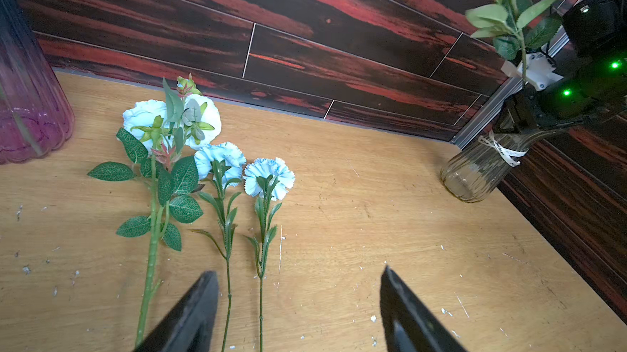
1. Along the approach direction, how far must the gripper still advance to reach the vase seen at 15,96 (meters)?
0.17
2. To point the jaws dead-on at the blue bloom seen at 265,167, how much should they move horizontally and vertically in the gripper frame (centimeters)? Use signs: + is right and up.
[-4, -9]
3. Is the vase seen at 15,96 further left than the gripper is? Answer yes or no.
Yes
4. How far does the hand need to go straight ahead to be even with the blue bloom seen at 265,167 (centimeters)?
22
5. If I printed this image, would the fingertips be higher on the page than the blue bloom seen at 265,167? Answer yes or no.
No
